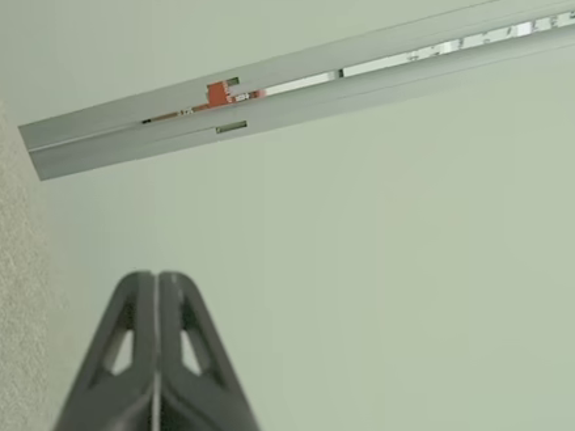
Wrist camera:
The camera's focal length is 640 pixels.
### How far is point (291, 240) from me, looking through this camera?
798 millimeters

### Can you tell me which is farther away, point (181, 121) or point (550, 393)?
Point (550, 393)

### Is point (409, 119) further back in the scene than point (468, 363)? (yes/no)
No

### Find the depth of point (325, 151).
751 millimeters

### What's the camera depth reading for point (410, 249)?
821 millimeters

### How long would a straight line from point (468, 363) to point (325, 151) be?
371 millimeters

